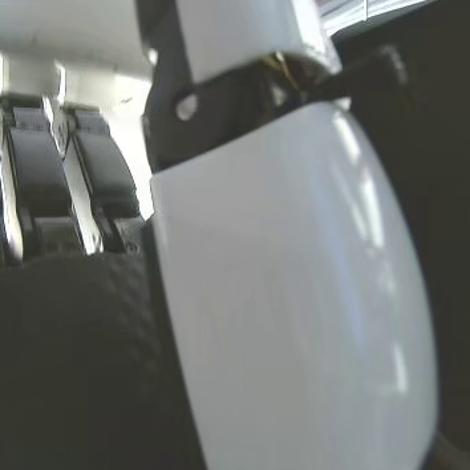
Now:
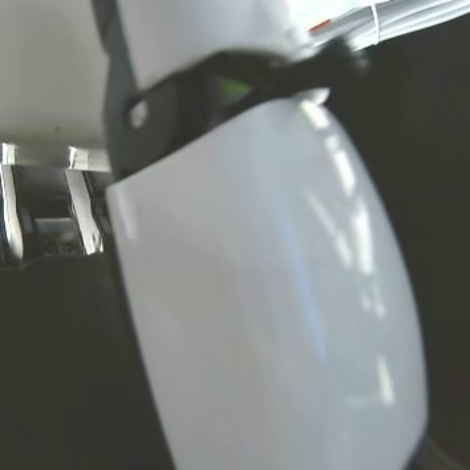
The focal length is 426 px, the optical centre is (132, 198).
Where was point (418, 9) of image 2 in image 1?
out of view
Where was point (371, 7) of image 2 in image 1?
out of view
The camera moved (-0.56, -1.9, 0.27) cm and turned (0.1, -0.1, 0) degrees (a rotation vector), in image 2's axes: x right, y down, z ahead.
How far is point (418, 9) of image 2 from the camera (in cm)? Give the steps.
In image 1: out of view, so can't triangulate
Depth by eye ~ 29.3 cm
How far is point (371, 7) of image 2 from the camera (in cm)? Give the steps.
In image 1: out of view, so can't triangulate
Depth by eye ~ 29.1 cm
